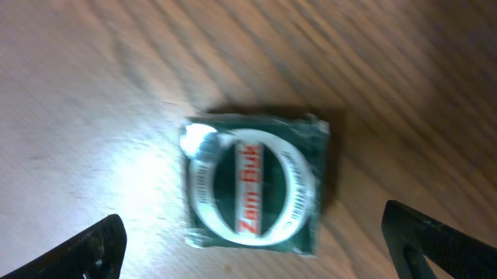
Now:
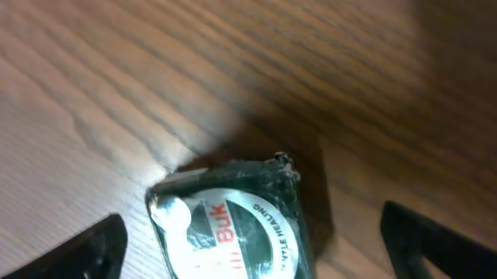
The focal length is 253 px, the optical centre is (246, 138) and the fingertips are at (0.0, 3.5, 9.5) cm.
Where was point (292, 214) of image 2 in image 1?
[316, 168]
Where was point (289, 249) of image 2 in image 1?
[306, 198]
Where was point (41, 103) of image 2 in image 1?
[83, 16]
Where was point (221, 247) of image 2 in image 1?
[242, 185]
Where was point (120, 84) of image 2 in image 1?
[172, 18]
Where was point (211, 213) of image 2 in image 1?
[242, 152]
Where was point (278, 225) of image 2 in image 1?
[301, 175]
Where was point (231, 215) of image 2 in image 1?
[261, 158]
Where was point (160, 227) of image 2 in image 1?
[188, 156]
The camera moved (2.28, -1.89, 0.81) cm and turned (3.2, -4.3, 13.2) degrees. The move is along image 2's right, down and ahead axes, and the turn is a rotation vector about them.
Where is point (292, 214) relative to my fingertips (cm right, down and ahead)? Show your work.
Same point in image 1: (316, 168)
Lens distortion: small
Corrected for the turn = (316, 168) rotated by (-3.2, 4.3, -13.2) degrees = (344, 164)
Shift in x = 344 - 292 = 52 px
Pixels from centre = 344 - 246 = 98 px
Depth = (focal length * move right - pixels from centre * move ahead) / shift = (253 * 2.28 - 98 * 0.81) / 52 = (576.84 - 79.38) / 52 = 497.46 / 52 = 9.6 cm
Right of the camera = (x - centre x) * depth / focal length = (292 - 246) * 9.6 / 253 = 1.7 cm
Down from the camera = (y - centre y) * depth / focal length = (214 - 138) * 9.6 / 253 = 2.9 cm
From the fingertips = (right, down, depth) - fingertips = (1.7, 2.9, 9.6) - (0.0, 3.5, 9.5) = (1.7, -0.6, 0.1) cm
Between the fingers? yes
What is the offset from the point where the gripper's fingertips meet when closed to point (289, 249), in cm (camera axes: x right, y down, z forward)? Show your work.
Same point in image 1: (306, 198)
Lens distortion: small
Corrected for the turn = (306, 198) rotated by (-3.2, 4.3, -13.2) degrees = (342, 196)
Shift in x = 342 - 289 = 53 px
Pixels from centre = 342 - 246 = 96 px
Depth = (focal length * move right - pixels from centre * move ahead) / shift = (253 * 2.28 - 96 * 0.81) / 53 = (576.84 - 77.76) / 53 = 499.08 / 53 = 9.4 cm
Right of the camera = (x - centre x) * depth / focal length = (289 - 246) * 9.4 / 253 = 1.6 cm
Down from the camera = (y - centre y) * depth / focal length = (249 - 138) * 9.4 / 253 = 4.1 cm
From the fingertips = (right, down, depth) - fingertips = (1.6, 4.1, 9.4) - (0.0, 3.5, 9.5) = (1.6, 0.6, -0.1) cm
Between the fingers? yes
